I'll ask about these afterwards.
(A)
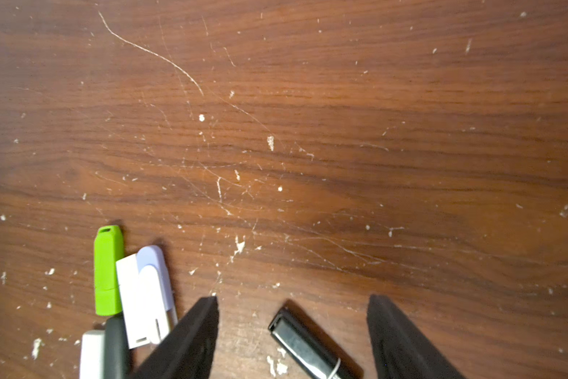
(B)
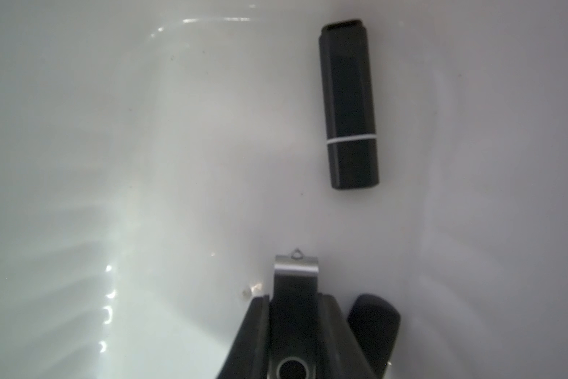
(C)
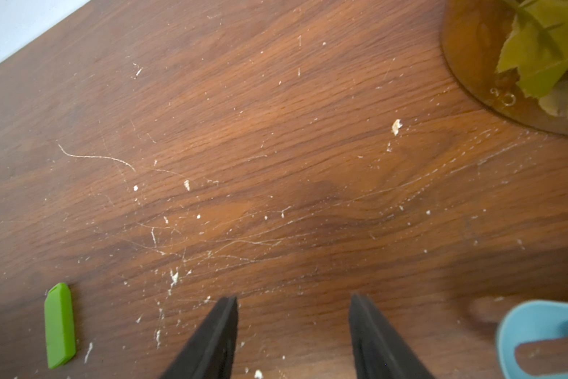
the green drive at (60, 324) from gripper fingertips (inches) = 8.7
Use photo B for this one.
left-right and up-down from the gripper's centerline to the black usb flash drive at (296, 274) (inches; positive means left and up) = (0.0, 0.6)
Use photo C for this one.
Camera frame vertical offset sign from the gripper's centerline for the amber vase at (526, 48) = up
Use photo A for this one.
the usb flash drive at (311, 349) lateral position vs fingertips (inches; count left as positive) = -0.5
